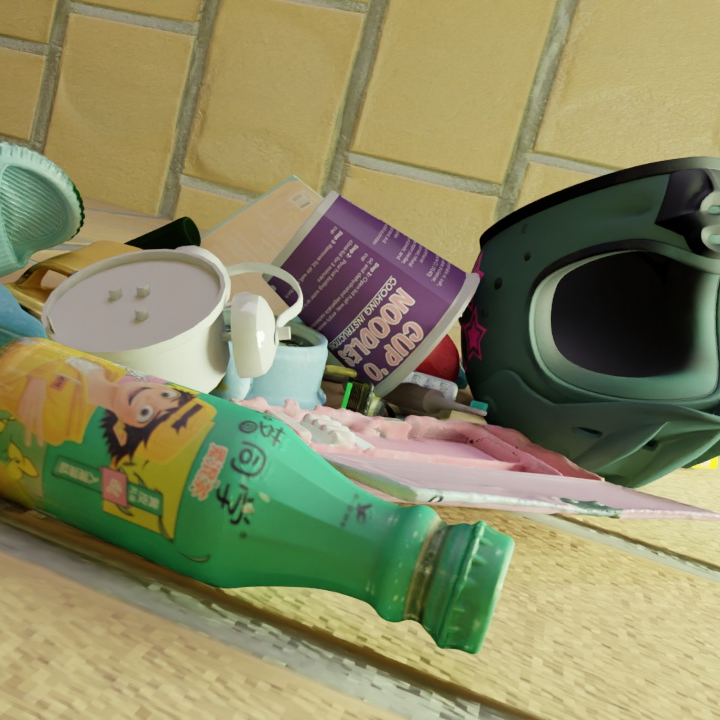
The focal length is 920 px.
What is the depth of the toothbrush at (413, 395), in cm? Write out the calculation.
Edge pixels: (342, 399), (484, 410)
Physical span across the view ≈ 10.8 cm
Span in the image = √((484 − 342)² + (410 − 399)²) = 142 px
Distance from the camera = focal length × physical span ÷ span in the image = 920 × 10.8 ÷ 142 = 70.0 cm
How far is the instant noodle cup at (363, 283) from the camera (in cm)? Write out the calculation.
Edge pixels: (296, 232), (436, 344)
Physical span across the view ≈ 13.4 cm
Span in the image = √((436 − 296)² + (344 − 232)²) = 179 px
Distance from the camera = focal length × physical span ÷ span in the image = 920 × 13.4 ÷ 179 = 68.9 cm
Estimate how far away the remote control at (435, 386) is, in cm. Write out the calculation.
Edge pixels: (408, 375), (456, 399)
Physical span across the view ≈ 4.7 cm
Span in the image = √((456 − 408)² + (399 − 375)²) = 54 px
Distance from the camera = focal length × physical span ÷ span in the image = 920 × 4.7 ÷ 54 = 80.1 cm
